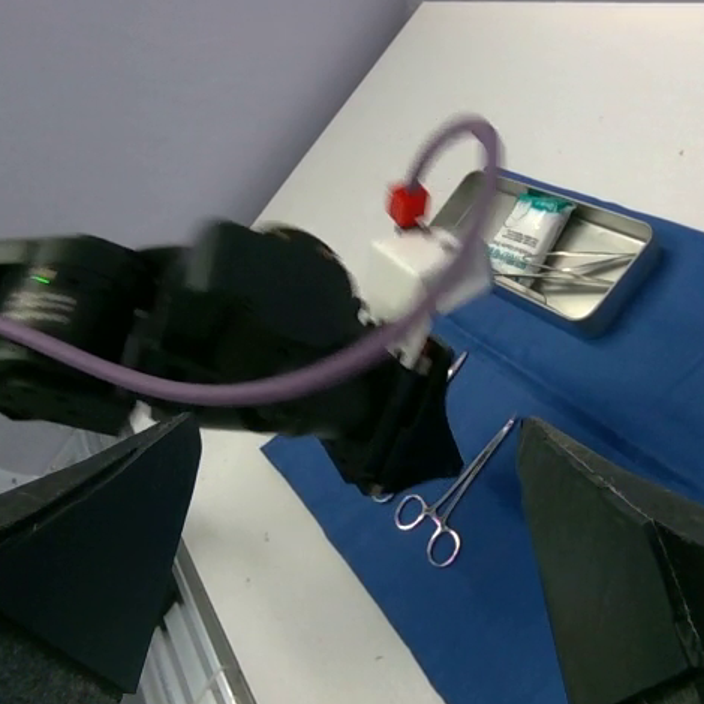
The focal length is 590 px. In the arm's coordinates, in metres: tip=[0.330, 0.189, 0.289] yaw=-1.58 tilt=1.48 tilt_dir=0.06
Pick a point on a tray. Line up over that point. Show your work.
Tray: at (584, 312)
Where the gripper would land: (653, 604)
Gap right in the picture ≈ 0.001 m
Gap up in the picture ≈ 0.207 m
Picture right, in the arm's axes = (cos(yaw), sin(yaw)) = (cos(-1.58), sin(-1.58)) = (-0.009, -1.000)
Picture up, in the arm's axes = (-sin(yaw), cos(yaw)) = (1.000, -0.009)
Move = gap right × picture right + gap up × picture up = 0.001 × (-0.009, -1.000) + 0.207 × (1.000, -0.009) = (0.207, -0.003) m
Goal = tip + move = (0.330, 0.189) + (0.207, -0.003) = (0.537, 0.186) m
Length of the move = √(0.207² + (-0.003)²) = 0.207 m
Lined up already (within 0.02 m)? 0.207 ≥ 0.02, so no
